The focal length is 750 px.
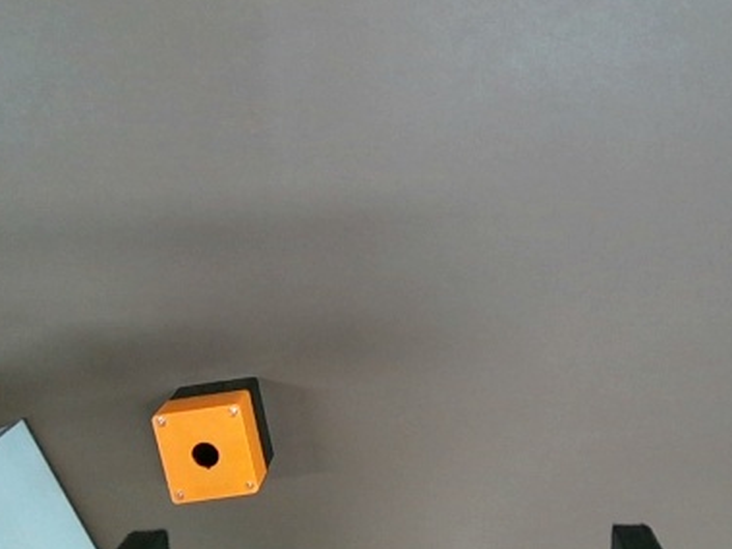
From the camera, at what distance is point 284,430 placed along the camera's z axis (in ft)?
2.216

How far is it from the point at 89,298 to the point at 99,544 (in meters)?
0.236

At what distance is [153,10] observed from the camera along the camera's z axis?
1.976 feet

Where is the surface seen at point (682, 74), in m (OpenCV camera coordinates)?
(0.252, -0.160, 0.571)

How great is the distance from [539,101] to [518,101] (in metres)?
0.017

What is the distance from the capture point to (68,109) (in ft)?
2.059

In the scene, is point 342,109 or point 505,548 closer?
point 342,109

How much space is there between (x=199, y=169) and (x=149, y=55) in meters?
0.097

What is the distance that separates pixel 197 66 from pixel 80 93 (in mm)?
99

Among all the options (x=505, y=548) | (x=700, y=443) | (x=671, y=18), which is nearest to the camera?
(x=671, y=18)

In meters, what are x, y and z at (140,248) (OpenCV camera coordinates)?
(-0.188, -0.022, 0.649)

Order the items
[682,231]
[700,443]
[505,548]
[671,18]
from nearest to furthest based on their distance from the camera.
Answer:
[671,18] → [682,231] → [700,443] → [505,548]

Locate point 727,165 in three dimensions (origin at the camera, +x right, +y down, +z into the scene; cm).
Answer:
(29.6, -9.0, 58.4)

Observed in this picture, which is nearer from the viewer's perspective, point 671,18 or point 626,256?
point 671,18

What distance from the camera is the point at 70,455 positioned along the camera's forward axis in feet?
2.294

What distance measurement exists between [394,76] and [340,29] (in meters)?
0.055

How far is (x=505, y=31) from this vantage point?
22.76 inches

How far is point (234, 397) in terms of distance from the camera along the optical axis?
62.9 cm

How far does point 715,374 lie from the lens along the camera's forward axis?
625mm

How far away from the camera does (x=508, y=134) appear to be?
596 millimetres

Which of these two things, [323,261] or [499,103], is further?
[323,261]

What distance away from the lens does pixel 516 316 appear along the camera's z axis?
0.631m

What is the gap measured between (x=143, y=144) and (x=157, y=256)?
93 mm
